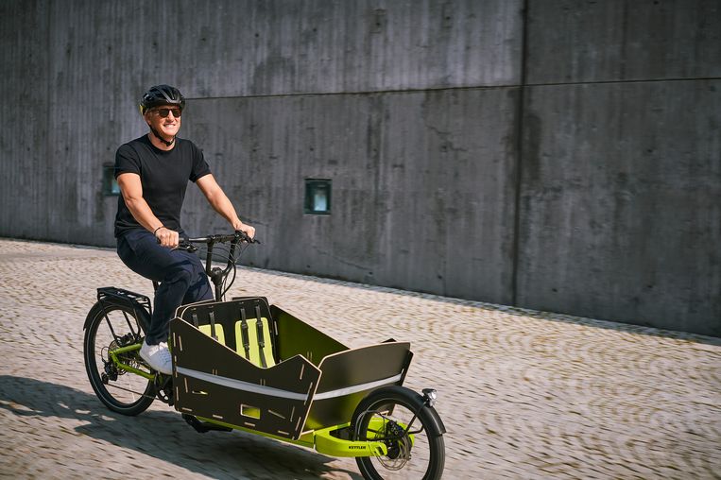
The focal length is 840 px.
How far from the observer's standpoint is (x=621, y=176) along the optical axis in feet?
28.6

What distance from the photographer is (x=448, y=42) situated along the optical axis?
33.0 feet

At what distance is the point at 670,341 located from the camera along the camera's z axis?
7891 mm

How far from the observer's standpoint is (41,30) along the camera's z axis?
15.2 metres

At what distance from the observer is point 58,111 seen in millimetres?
15039

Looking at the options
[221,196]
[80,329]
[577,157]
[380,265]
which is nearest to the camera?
[221,196]

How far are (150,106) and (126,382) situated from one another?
167cm

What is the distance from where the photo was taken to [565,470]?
4.29 m

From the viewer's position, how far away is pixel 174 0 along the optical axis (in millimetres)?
12969

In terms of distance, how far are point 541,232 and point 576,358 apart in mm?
2581

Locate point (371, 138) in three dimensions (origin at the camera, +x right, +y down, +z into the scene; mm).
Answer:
(145, -1298, 10742)

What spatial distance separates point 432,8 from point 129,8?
5.92 metres

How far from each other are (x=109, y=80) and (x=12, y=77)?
2.74m

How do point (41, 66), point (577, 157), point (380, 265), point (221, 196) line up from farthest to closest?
point (41, 66), point (380, 265), point (577, 157), point (221, 196)

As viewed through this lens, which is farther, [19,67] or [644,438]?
[19,67]

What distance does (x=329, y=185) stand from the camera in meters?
11.2

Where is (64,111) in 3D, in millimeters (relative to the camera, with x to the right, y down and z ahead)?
(-5251, -2273, 14930)

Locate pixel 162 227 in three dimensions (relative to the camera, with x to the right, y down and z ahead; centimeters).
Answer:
(-103, -7, 438)

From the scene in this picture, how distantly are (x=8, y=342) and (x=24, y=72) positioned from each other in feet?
33.4

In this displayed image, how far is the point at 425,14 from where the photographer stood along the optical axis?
402 inches

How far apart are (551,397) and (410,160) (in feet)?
16.8

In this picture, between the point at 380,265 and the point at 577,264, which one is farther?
the point at 380,265

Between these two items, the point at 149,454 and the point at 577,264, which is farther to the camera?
the point at 577,264
